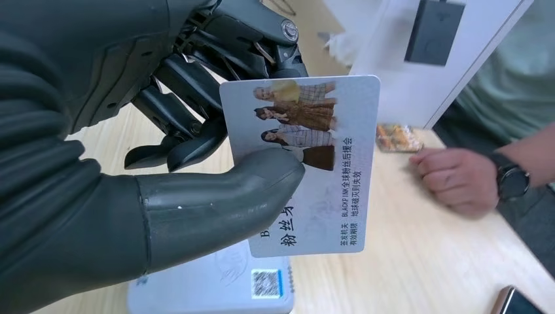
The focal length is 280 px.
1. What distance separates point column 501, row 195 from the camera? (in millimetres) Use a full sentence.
The distance between the lens and point column 501, row 195 is 392 millimetres.
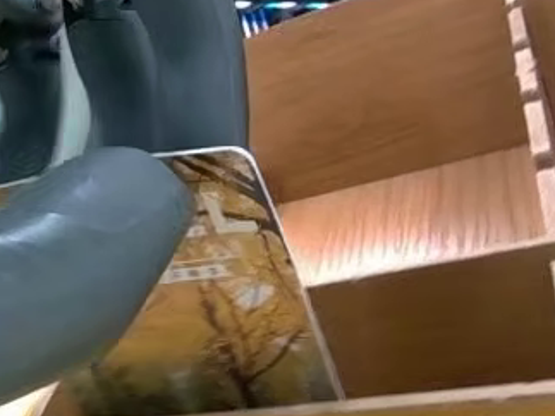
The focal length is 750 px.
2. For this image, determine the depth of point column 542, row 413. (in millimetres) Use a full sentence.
Along the camera's viewing axis, point column 542, row 413 is 104 millimetres out.
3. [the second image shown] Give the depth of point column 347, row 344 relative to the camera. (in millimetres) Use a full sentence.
The camera depth at point column 347, row 344 is 143 millimetres.
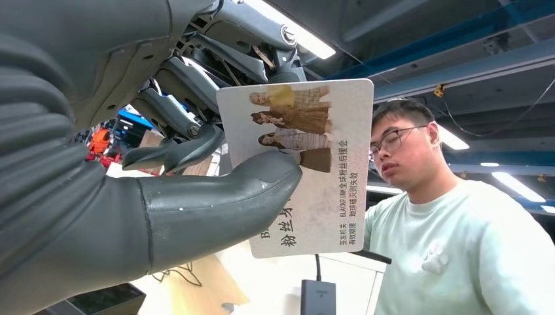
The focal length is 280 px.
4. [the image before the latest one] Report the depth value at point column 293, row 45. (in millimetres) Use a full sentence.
Point column 293, row 45 is at a depth of 262 millimetres.
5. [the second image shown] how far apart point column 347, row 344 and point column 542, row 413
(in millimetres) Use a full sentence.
A straight line from point column 347, row 344 to point column 542, row 413 would be 44 millimetres long.
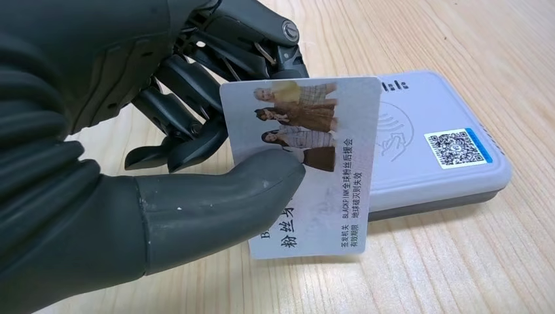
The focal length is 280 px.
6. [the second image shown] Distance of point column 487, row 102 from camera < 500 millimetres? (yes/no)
Yes.
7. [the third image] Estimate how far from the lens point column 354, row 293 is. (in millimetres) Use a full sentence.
Measured from the camera, point column 354, row 293 is 473 millimetres away.
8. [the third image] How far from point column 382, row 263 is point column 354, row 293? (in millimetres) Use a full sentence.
A straight line from point column 354, row 293 to point column 382, row 263 would be 74 millimetres long.
